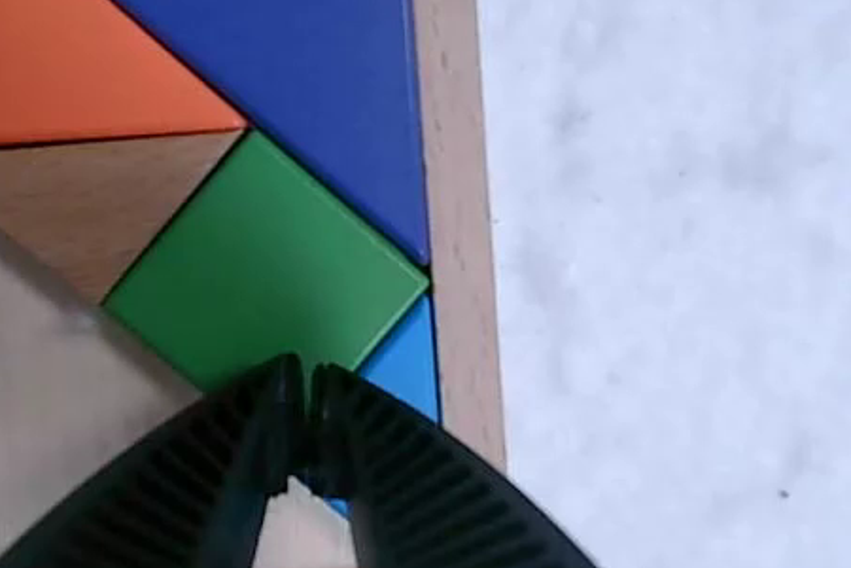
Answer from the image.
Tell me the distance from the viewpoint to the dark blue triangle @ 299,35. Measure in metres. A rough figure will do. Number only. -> 0.13
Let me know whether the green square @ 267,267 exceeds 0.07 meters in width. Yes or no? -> No
